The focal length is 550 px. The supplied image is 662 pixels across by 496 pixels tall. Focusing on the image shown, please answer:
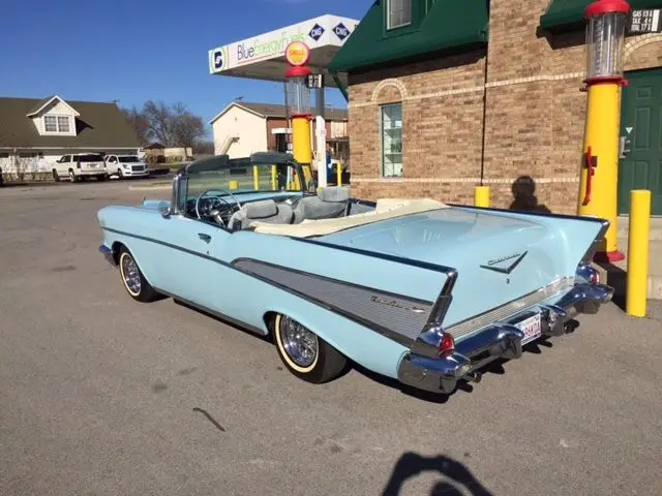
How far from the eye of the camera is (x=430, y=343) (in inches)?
112

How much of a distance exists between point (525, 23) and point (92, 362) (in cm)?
803

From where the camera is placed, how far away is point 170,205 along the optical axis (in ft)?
16.8

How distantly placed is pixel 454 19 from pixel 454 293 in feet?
27.3

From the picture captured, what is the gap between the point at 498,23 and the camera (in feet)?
29.9

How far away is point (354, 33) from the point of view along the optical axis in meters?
11.8

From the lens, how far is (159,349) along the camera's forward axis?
4.58 m

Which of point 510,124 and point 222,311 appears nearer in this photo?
point 222,311

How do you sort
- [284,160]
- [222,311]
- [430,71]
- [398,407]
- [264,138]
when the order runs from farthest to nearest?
[264,138]
[430,71]
[284,160]
[222,311]
[398,407]

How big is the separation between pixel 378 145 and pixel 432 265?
9246 millimetres

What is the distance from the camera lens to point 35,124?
154 ft

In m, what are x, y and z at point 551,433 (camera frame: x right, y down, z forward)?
(1.22, 1.02, 3.05)

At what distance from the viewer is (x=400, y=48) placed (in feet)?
35.0

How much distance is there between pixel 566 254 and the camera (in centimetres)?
393

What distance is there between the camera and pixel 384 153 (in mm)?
11852

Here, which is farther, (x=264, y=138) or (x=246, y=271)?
(x=264, y=138)

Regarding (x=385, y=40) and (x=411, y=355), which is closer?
(x=411, y=355)

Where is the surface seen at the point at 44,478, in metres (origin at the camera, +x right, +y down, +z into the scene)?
(-1.47, 1.18, 2.83)

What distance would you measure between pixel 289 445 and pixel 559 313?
74.5 inches

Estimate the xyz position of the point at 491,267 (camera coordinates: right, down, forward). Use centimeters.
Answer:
(98, 12, 336)

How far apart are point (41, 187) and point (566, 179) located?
30.5 m

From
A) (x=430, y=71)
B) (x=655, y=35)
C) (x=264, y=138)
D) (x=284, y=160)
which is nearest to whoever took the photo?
(x=284, y=160)

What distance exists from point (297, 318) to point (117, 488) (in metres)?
1.40
